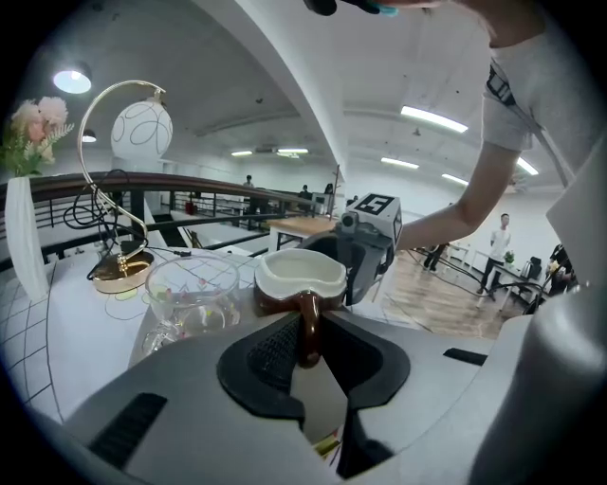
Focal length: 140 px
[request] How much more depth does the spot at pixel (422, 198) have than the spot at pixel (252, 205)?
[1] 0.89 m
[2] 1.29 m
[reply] [2]
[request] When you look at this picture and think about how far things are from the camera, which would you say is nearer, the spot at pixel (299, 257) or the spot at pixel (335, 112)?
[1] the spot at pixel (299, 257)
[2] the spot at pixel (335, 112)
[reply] [1]
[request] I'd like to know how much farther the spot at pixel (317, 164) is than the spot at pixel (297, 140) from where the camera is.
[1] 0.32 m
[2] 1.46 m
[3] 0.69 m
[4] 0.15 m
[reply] [3]
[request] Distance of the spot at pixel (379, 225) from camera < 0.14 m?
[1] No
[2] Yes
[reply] [1]
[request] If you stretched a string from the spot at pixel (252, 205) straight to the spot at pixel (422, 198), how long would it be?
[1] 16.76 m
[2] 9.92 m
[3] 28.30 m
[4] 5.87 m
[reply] [4]
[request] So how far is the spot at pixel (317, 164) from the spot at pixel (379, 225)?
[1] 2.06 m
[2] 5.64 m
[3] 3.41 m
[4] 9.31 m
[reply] [2]
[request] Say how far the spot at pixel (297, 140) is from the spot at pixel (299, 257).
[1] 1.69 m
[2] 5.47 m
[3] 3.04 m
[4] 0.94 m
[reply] [2]
